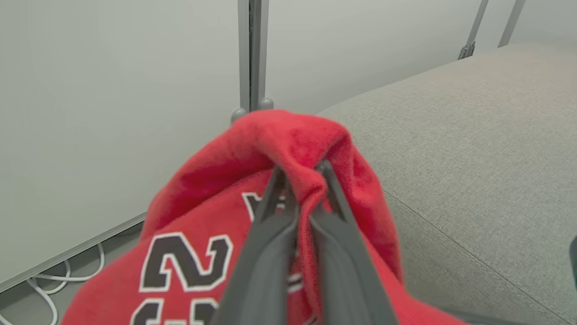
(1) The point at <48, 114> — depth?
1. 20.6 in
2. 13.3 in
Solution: 1. 20.6 in
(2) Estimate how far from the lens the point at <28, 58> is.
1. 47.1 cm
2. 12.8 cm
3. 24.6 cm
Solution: 1. 47.1 cm
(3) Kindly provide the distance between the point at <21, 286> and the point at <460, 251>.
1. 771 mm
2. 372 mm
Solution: 1. 771 mm
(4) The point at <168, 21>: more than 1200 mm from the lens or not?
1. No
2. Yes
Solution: 1. No
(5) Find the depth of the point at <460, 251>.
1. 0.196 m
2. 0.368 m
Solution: 2. 0.368 m
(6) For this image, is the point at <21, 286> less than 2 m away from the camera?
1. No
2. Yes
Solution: 2. Yes
